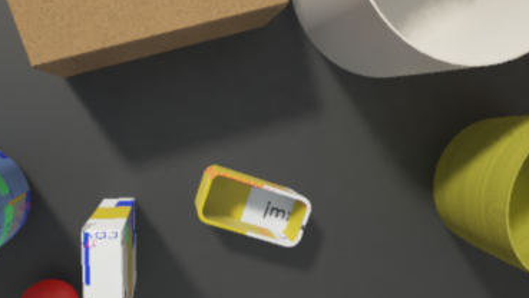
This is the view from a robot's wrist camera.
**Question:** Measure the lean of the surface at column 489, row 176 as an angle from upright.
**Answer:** approximately 1°

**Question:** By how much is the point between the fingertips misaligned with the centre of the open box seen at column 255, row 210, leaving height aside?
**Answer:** approximately 0.026 m

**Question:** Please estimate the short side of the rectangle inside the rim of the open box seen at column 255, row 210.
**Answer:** approximately 0.029 m

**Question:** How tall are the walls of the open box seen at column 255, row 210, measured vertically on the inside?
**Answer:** approximately 0.028 m

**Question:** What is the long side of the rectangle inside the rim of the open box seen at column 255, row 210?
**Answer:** approximately 0.065 m

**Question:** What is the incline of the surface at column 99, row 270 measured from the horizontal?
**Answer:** approximately 0°

